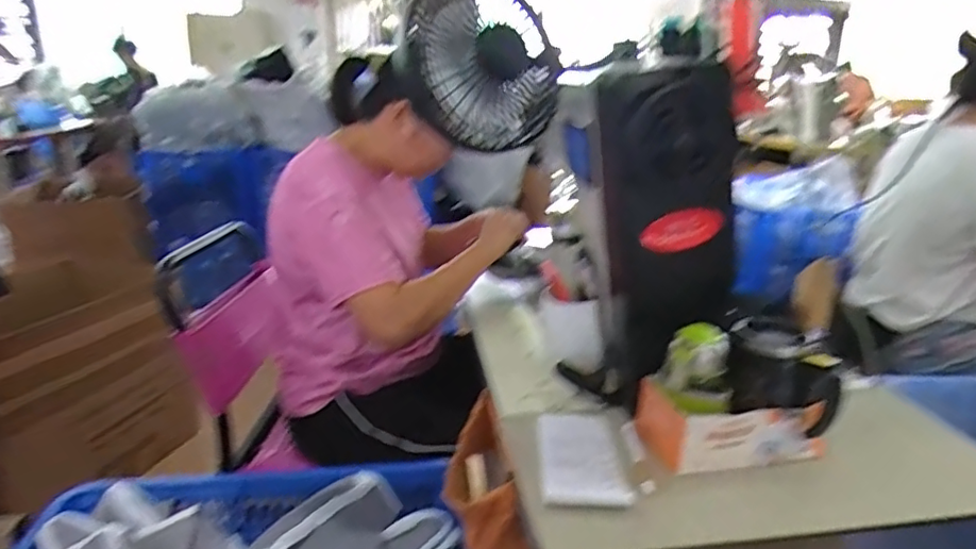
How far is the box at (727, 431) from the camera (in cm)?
73.4
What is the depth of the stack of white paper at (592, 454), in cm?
71.0
